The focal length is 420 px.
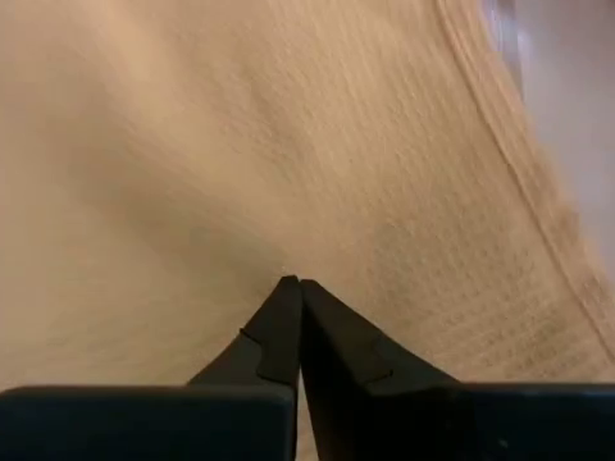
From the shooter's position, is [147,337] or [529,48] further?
[529,48]

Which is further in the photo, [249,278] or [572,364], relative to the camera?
[572,364]

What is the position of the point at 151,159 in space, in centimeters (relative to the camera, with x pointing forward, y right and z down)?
(10.7, -4.1, -1.9)

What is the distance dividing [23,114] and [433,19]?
12.2 centimetres

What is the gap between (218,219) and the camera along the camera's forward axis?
112mm

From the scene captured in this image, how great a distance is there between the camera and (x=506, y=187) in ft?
0.464

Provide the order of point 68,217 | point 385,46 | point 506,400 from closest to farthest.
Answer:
point 506,400
point 68,217
point 385,46

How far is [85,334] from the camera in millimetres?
101

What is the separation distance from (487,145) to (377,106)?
0.131 ft

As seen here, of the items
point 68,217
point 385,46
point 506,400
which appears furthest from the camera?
point 385,46

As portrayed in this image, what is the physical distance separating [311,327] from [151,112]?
0.229ft

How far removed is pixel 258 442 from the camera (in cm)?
3.5

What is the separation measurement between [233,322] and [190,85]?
0.065 m

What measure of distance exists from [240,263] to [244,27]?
0.216 feet

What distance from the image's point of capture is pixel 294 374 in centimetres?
6.2

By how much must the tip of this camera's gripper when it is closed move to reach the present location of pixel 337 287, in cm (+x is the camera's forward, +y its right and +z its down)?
(1.2, 0.8, -0.2)

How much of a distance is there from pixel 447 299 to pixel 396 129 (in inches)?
2.14

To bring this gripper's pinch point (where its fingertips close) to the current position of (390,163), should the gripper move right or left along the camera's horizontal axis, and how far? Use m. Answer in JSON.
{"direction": "right", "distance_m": 0.024}

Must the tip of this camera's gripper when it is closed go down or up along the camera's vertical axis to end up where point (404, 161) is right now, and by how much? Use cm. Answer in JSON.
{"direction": "up", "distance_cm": 4.0}

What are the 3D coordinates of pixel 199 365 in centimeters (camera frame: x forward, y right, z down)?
(10.9, -2.9, 3.6)

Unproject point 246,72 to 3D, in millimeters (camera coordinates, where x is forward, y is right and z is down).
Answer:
(115, -17, -44)

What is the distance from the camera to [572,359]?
14.7 cm

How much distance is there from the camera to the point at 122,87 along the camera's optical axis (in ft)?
0.344

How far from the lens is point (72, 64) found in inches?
3.98

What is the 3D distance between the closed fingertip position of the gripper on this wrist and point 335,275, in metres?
0.015

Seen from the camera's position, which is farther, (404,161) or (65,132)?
(404,161)

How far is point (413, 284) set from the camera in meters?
0.130
